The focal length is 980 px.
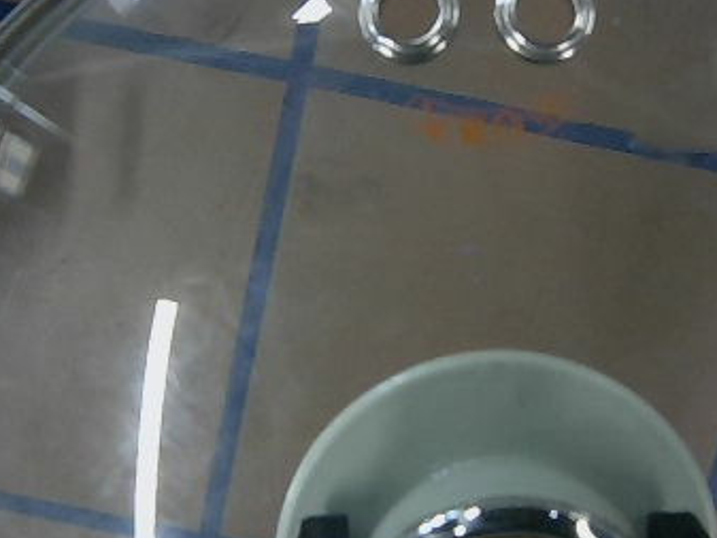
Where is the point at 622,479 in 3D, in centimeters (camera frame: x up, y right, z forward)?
(-3.2, 4.1, 15.1)

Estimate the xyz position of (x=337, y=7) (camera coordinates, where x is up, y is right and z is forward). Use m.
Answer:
(0.055, -0.005, 0.206)

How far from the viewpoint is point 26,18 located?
181mm

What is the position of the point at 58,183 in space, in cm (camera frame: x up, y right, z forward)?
(1.8, -6.1, 20.5)

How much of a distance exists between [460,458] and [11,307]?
0.353 ft

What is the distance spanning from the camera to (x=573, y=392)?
0.15 meters

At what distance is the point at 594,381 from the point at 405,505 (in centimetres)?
3.5

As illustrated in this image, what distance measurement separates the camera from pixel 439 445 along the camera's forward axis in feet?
0.50

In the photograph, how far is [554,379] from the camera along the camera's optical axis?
6.08 inches

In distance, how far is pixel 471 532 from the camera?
134mm

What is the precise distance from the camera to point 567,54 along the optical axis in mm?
240

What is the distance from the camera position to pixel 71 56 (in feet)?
0.63

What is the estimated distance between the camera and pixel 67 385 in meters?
0.23

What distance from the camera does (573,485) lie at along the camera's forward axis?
0.15 m
